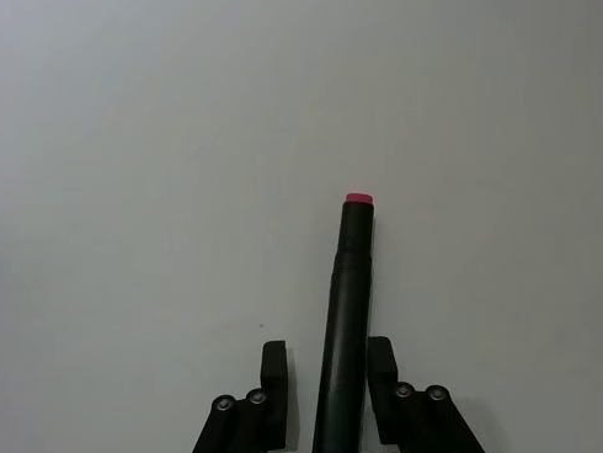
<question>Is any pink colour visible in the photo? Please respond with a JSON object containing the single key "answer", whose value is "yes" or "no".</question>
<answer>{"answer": "yes"}</answer>
<question>The pen at 350,287 — depth?</question>
<answer>17.0 cm</answer>
<question>What's the z-distance of point 78,252 from the camera?</question>
<answer>17.6 cm</answer>
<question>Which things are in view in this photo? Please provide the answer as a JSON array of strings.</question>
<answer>["black pen or marker with a pink end", "two black gripper fingers", "plain pale grey surface"]</answer>
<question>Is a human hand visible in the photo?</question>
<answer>No, there is no human hand visible in the photo.</answer>
